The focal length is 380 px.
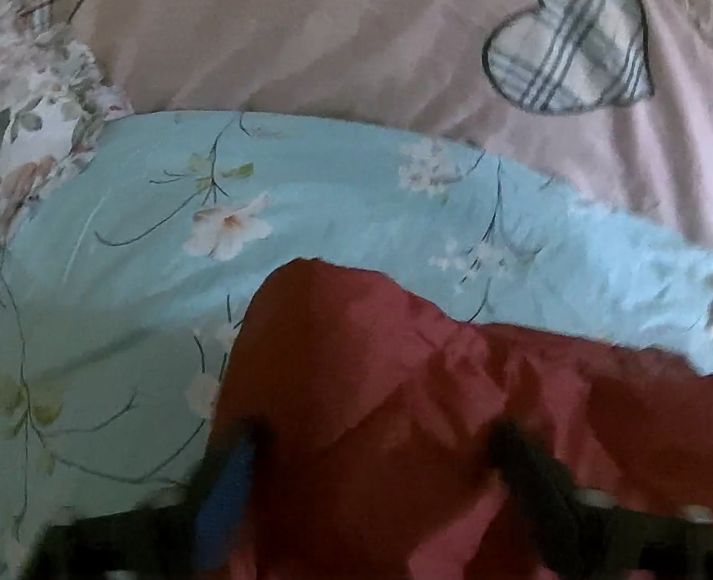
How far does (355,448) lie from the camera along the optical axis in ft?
0.337

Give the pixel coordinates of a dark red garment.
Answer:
(398, 411)

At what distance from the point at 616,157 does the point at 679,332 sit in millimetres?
216

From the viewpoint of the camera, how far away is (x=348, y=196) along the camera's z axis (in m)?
0.315

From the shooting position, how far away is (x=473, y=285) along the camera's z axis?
31.1cm

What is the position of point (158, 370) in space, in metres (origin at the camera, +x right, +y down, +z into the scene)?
(-0.129, 0.049, 0.220)

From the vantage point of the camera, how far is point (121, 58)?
302mm

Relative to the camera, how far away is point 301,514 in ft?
0.310

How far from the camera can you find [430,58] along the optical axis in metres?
0.295

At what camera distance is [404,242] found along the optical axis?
0.311 meters

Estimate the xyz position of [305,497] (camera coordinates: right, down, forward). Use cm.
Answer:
(-1.5, 5.8, 9.7)

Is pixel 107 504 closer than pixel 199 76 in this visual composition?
Yes

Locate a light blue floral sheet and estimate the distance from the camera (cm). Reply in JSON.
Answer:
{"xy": [138, 237], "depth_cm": 26.9}

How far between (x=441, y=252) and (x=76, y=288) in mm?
299

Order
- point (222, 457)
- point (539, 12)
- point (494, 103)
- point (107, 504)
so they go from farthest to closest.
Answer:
point (494, 103), point (539, 12), point (107, 504), point (222, 457)

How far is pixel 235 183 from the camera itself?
0.307 m

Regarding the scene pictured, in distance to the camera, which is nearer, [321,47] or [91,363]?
[91,363]

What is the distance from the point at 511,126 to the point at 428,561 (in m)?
0.370

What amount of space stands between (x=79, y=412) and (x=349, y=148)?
303 millimetres
